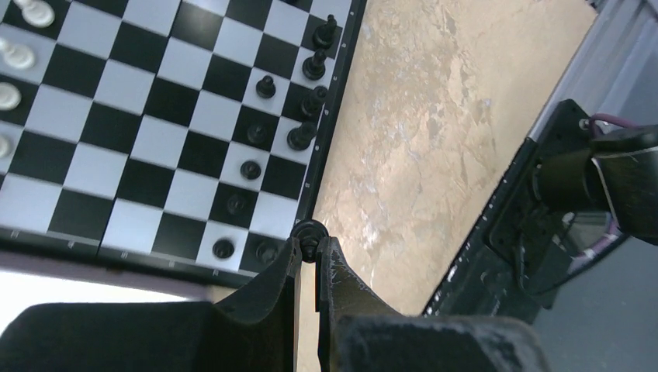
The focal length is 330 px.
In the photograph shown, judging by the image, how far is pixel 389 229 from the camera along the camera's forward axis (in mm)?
312

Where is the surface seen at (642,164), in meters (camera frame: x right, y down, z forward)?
(0.221, -0.018, 0.237)

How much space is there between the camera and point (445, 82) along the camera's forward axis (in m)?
0.339

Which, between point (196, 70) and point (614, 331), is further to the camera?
point (614, 331)

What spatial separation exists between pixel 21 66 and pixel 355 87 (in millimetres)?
243

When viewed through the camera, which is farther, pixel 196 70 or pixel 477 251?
pixel 477 251

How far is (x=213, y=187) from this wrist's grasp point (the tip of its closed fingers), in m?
0.136

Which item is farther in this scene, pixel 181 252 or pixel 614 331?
pixel 614 331

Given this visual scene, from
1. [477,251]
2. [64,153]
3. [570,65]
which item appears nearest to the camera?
[64,153]

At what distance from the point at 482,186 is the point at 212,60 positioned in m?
0.281

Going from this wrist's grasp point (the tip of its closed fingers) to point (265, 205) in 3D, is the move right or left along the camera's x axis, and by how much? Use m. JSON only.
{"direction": "left", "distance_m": 0.046}

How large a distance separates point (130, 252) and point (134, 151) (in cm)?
7.2

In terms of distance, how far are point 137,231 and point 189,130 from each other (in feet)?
0.267

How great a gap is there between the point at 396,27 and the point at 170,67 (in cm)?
21.0

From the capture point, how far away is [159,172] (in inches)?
9.51

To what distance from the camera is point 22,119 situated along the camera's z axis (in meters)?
0.218

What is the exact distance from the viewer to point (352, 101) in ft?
1.009

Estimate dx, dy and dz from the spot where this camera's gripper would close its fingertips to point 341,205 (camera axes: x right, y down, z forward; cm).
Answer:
(1.5, -1.0, 15.1)

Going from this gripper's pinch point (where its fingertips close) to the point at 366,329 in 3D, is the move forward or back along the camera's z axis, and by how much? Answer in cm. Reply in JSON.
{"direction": "back", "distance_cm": 11.6}

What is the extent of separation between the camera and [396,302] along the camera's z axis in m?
0.310

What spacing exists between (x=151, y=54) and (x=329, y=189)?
0.566 feet

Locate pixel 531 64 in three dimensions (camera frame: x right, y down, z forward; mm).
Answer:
(224, -142, 376)

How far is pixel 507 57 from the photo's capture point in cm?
36.6

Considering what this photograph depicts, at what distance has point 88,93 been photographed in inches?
9.07

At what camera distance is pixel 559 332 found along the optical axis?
1.164ft

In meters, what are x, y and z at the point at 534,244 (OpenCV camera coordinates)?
(0.210, 0.058, 0.347)

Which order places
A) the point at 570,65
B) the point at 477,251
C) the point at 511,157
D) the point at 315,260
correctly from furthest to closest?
the point at 570,65 → the point at 511,157 → the point at 477,251 → the point at 315,260
